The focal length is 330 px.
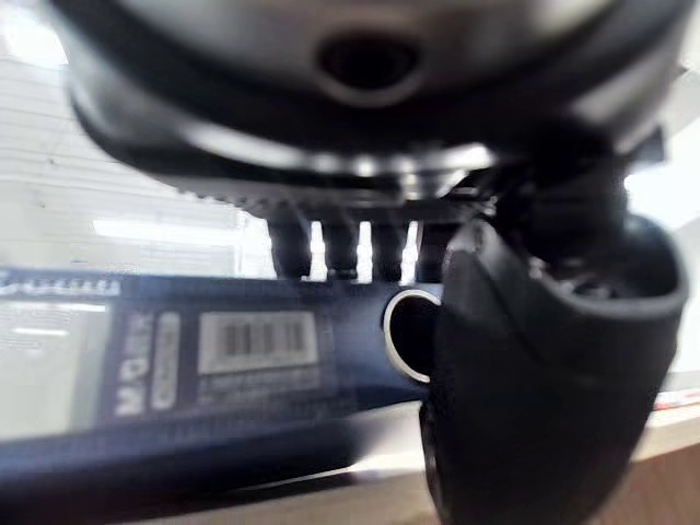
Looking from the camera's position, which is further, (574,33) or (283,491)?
(283,491)

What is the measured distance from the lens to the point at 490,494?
2.50 inches

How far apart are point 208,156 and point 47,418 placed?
4.5 cm

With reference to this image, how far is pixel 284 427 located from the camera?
7.5 cm

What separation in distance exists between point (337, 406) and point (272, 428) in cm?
1.5

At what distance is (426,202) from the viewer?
0.217 feet

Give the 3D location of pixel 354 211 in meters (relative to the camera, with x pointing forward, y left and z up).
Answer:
(0.070, 0.002, 0.015)

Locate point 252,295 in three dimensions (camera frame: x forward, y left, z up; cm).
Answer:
(8.3, 2.8, -0.3)

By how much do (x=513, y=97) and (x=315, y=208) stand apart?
40 mm

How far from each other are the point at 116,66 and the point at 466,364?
0.070 m

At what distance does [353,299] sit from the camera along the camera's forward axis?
9.3 centimetres

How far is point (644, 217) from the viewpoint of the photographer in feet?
0.157

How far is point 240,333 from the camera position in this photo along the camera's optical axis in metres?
0.064

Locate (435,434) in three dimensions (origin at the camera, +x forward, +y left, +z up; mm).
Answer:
(72, -16, -33)

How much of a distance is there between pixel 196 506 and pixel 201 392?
0.025 metres

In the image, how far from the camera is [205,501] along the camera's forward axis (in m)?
0.062

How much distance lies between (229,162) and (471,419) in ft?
0.206

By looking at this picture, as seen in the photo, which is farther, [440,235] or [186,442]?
[440,235]

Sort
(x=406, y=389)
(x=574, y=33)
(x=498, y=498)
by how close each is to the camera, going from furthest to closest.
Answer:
(x=406, y=389), (x=498, y=498), (x=574, y=33)

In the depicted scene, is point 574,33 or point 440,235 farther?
point 440,235

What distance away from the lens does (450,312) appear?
0.064 metres

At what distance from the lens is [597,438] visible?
0.051 m

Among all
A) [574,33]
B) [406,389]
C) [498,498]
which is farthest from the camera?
[406,389]
